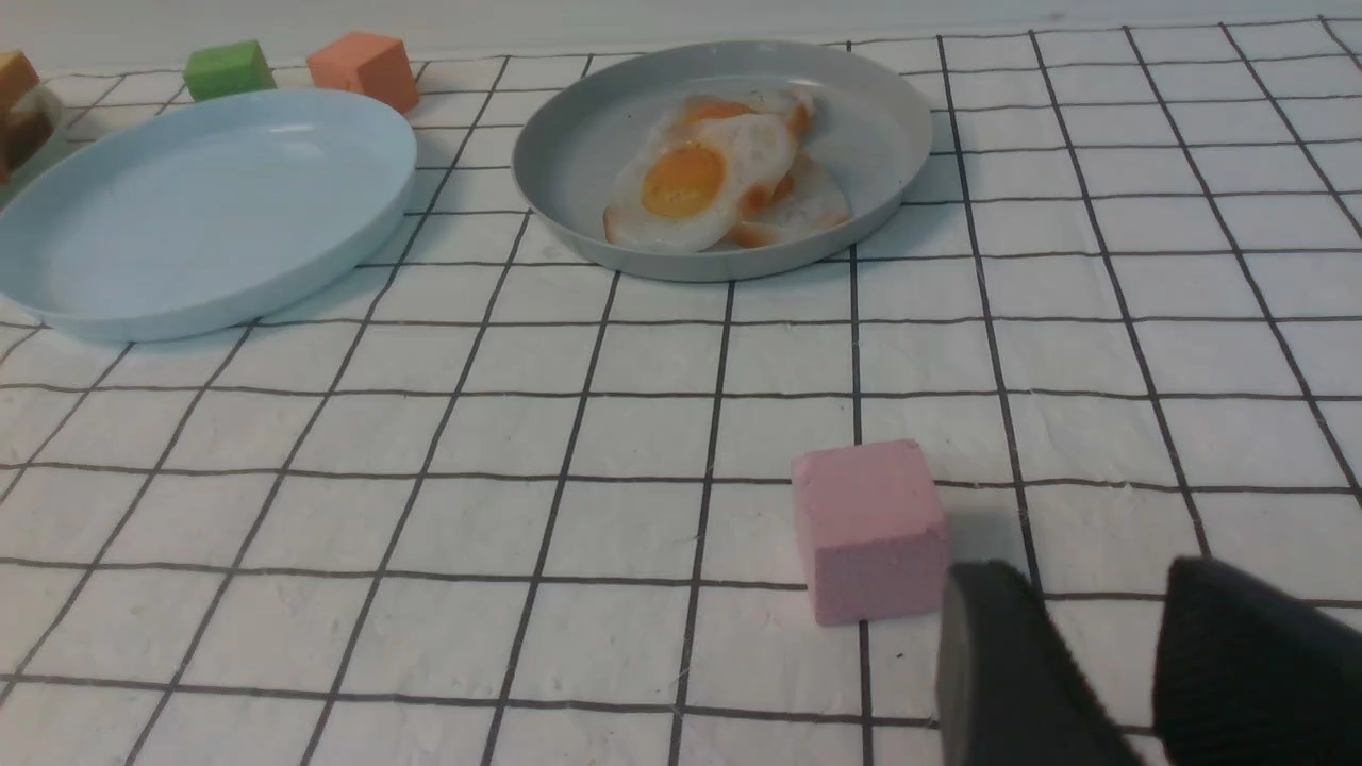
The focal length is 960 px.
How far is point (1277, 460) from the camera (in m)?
0.297
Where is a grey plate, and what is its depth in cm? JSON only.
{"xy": [574, 160], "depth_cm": 46.7}
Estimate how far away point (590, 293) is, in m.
0.392
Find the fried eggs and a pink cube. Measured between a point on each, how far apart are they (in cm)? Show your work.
Fried eggs: pixel (691, 181), depth ≈ 40.9 cm
Pink cube: pixel (868, 527), depth ≈ 24.5 cm
Offset across the image ≈ 13.4 cm
Depth offset = 40.9 - 24.5 = 16.4 cm
Distance = sqrt(offset across the image^2 + depth offset^2) = sqrt(13.4^2 + 16.4^2) = 21.2 cm
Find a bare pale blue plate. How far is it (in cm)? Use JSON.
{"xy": [212, 212], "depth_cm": 46.2}
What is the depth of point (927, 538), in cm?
24.4
